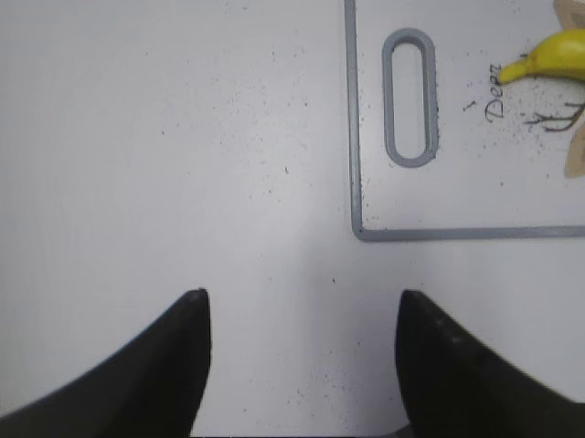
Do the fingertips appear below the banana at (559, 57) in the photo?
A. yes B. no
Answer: A. yes
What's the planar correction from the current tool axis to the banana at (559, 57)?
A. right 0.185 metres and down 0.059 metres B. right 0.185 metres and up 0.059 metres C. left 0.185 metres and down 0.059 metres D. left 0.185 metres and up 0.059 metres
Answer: B. right 0.185 metres and up 0.059 metres
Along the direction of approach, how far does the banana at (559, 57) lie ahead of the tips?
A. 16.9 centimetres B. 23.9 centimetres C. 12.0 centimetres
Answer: B. 23.9 centimetres
